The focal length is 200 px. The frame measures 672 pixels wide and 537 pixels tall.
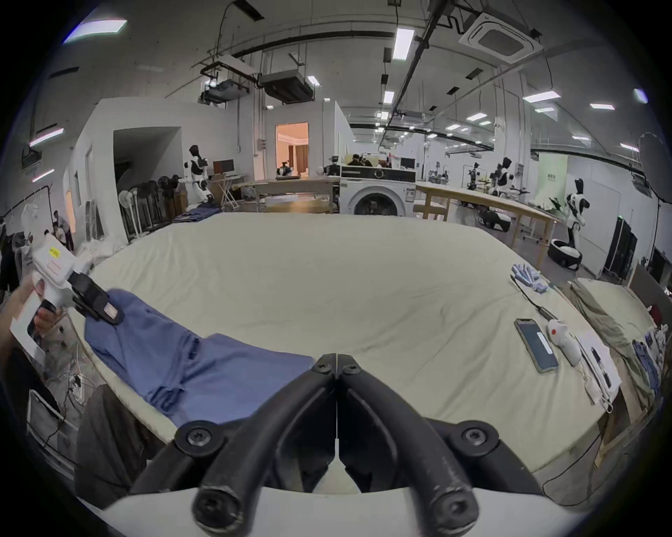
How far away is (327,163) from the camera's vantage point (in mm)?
5689

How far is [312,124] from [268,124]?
4.789 ft

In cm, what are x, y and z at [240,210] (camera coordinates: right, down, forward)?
(-219.8, -133.0, 411.1)

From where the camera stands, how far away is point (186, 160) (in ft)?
11.387

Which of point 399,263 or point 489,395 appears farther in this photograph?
point 399,263

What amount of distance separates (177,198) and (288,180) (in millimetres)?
4002

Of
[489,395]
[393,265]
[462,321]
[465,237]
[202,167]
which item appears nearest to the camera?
[489,395]

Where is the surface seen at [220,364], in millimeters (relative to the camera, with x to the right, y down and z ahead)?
(-173, 143, 242)

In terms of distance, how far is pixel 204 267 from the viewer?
50.5cm

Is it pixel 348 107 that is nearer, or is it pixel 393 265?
pixel 393 265

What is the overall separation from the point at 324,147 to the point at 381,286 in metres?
6.293

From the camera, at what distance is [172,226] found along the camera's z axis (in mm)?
920

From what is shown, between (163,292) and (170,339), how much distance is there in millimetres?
202

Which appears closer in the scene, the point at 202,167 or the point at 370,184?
the point at 370,184

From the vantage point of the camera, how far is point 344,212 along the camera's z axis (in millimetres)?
1533

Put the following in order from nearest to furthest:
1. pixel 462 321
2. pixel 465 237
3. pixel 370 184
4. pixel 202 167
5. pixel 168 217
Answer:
pixel 462 321, pixel 465 237, pixel 370 184, pixel 202 167, pixel 168 217

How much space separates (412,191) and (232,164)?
5.438m

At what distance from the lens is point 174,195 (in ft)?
10.840

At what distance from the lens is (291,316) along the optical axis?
1.153 feet

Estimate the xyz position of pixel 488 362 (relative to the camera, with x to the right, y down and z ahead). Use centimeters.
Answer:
(25.1, 15.4, 24.0)

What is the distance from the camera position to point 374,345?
295 millimetres

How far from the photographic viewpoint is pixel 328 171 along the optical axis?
266.7cm

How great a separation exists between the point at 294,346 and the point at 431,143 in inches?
321.80
